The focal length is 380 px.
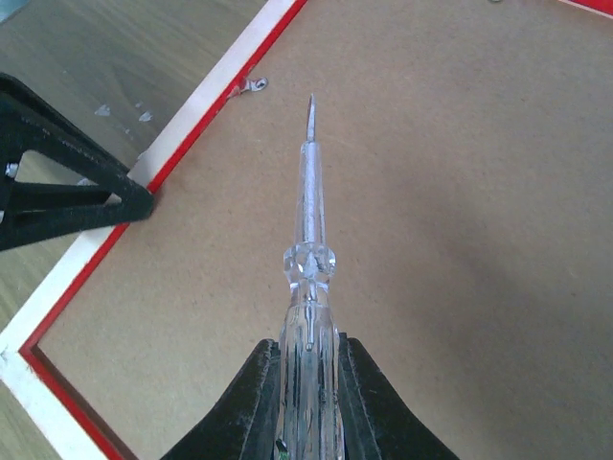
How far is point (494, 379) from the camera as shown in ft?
0.51

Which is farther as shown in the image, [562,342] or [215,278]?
[215,278]

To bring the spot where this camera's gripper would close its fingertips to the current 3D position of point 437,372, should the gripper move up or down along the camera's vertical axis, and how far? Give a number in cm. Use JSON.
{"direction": "down", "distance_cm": 2.8}

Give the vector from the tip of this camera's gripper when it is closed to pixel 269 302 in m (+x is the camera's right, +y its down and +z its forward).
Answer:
(-0.019, 0.001, 0.085)

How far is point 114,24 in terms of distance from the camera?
26.2 cm

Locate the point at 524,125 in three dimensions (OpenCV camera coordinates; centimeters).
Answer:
(10.3, -5.1, 17.7)

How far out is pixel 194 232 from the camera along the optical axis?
199 millimetres

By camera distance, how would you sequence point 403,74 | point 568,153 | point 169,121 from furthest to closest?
point 169,121, point 403,74, point 568,153

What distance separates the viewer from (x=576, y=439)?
0.475 ft

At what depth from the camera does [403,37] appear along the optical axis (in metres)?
0.20

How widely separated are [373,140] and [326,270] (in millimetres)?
114

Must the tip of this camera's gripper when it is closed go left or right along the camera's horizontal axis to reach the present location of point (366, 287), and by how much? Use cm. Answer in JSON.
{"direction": "right", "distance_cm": 2.7}

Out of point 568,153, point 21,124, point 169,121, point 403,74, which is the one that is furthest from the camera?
point 169,121

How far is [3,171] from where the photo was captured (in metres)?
0.14

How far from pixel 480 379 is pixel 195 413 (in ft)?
0.42

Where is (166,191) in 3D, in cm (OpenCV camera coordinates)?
(-7.9, -2.2, 20.9)

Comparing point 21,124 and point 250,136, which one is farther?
point 250,136

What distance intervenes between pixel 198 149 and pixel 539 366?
0.20m

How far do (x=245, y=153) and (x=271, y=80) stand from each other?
4.6cm

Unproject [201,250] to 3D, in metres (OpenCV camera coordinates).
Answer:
(-0.055, 0.010, 0.195)

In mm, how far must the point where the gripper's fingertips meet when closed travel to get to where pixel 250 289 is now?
93

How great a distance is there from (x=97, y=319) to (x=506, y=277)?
8.10 inches

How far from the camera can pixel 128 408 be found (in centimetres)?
18.5

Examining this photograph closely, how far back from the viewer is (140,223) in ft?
0.69

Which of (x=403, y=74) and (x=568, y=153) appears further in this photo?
(x=403, y=74)

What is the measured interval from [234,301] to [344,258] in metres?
0.06

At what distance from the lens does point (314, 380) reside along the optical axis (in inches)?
3.18
